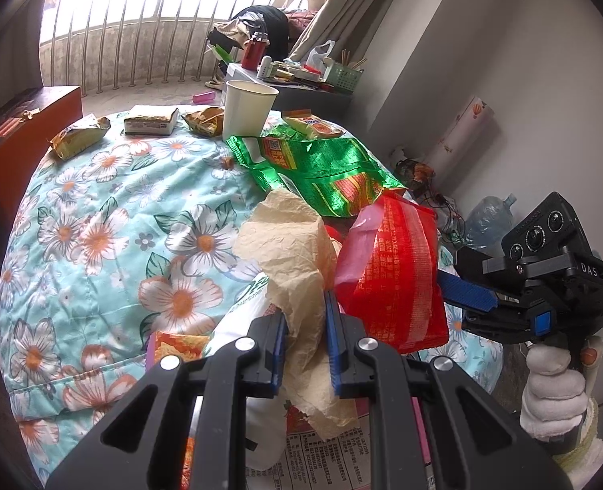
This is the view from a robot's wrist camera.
I'd like the distance from the camera to the spot at pixel 318,194. Report lengths in inches.
Close to 11.1in.
Pick the nearer of the spot at pixel 314,399 and the spot at pixel 406,296.
The spot at pixel 314,399, by the look of it.
In this picture, how far from the camera is the spot at pixel 459,296 (inches)?
Somewhere near 5.0in.
Depth to the spot at pixel 369,271, please. Report lengths in inches.
Approximately 4.5in.
distance from camera to the spot at pixel 135,259 (inches)?
The depth is 6.6in.
What's the distance to the spot at pixel 218,36 from the camera position (inches)?
The camera is 42.1in from the spot at pixel 218,36.
Measure the straight-line distance from the spot at pixel 406,296 to the spot at pixel 135,259. Report lengths in inches.
Close to 7.8in.
